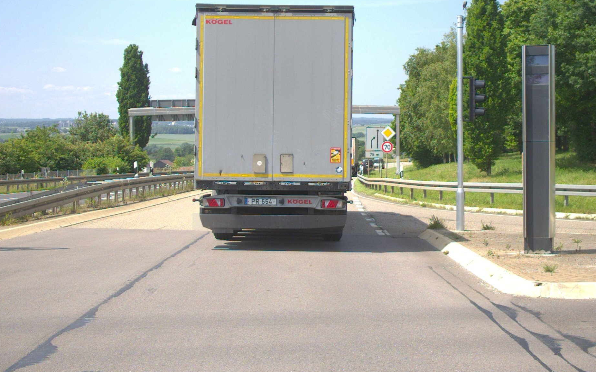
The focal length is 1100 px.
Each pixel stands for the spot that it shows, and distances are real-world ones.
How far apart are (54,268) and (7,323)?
15.9ft

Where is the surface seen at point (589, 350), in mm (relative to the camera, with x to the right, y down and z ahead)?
(2400, 1352, 9100)

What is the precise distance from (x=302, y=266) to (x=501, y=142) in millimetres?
39972

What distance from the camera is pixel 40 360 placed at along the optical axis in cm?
838

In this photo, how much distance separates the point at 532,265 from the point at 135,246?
23.3 ft

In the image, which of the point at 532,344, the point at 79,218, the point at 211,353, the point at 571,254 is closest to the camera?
the point at 211,353

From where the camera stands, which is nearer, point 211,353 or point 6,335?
point 211,353

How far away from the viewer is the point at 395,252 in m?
18.3

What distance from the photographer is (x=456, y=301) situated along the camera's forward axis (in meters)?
11.8

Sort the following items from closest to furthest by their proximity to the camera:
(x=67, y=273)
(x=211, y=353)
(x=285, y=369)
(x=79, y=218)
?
(x=285, y=369)
(x=211, y=353)
(x=67, y=273)
(x=79, y=218)

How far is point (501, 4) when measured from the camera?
53.8m

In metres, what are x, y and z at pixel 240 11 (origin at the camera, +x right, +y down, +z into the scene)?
(-0.90, -2.72, 17.26)

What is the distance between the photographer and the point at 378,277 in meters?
14.4

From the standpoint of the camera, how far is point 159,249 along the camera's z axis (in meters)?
17.9

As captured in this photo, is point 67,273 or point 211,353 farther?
point 67,273

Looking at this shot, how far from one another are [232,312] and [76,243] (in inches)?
346

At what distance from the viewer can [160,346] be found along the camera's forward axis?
8946 mm

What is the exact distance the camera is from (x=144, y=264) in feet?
50.7

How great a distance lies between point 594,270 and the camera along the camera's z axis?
13.8 metres

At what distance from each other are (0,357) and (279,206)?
9.44m

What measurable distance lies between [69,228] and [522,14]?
39.4 meters

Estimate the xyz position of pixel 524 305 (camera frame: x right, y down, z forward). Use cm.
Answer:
(237, 125, 1158)

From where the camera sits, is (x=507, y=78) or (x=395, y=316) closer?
(x=395, y=316)
